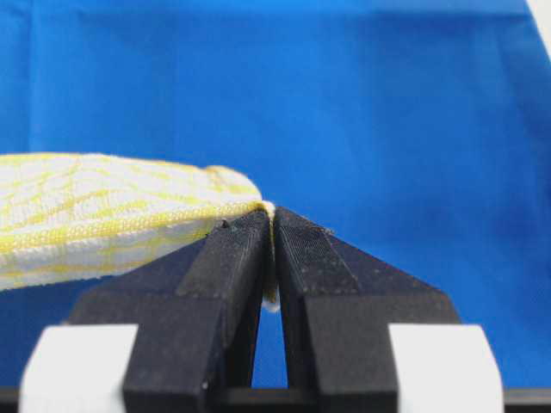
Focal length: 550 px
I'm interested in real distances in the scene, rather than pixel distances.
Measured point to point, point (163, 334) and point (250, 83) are 223 millimeters apart.
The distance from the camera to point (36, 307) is 222 millimeters.
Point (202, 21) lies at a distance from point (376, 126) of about 107 millimeters.
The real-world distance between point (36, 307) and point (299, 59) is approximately 176 millimeters.
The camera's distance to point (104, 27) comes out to 277 millimeters.
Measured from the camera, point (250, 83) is 280 millimeters away.
